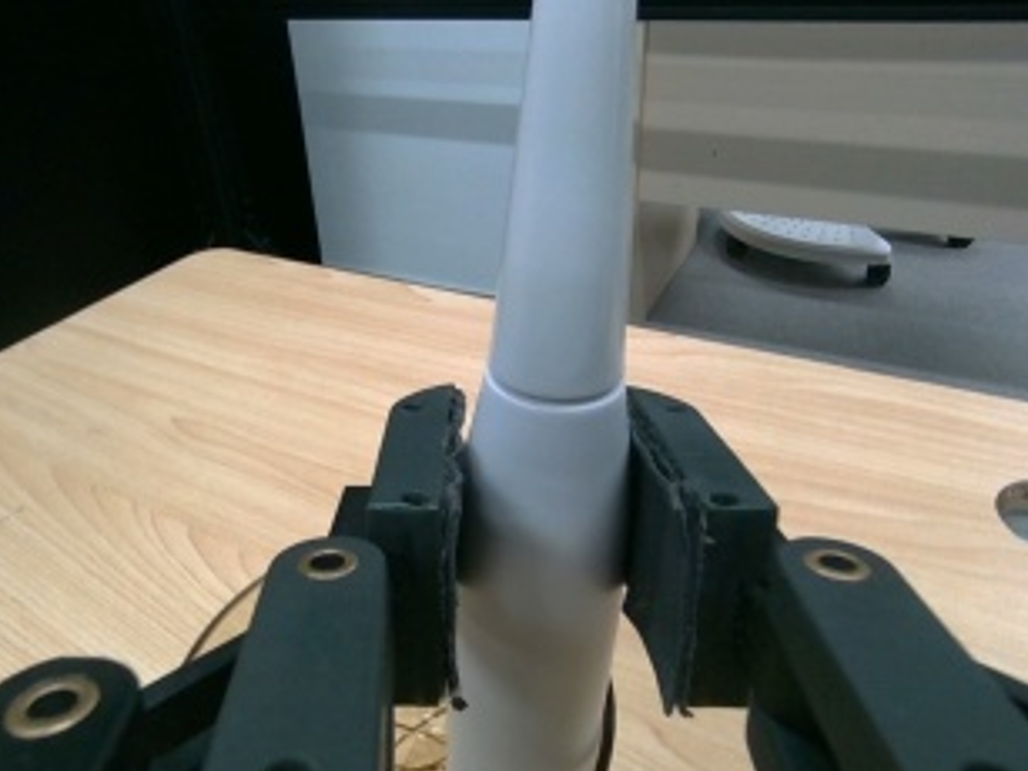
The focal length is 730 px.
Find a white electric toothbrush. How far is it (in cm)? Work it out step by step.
Location: (540, 588)
Edges: (480, 399), (624, 405)
Size in the image = sqrt((624 - 480)^2 + (405 - 399)^2) = 144 px
Real size ≈ 1.7 cm
Distance from the camera = focal length * real size / size in the image = 730 * 1.7 / 144 = 8.6 cm
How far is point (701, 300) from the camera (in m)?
1.59
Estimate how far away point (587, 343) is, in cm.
8.4
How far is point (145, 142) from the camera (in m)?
1.31
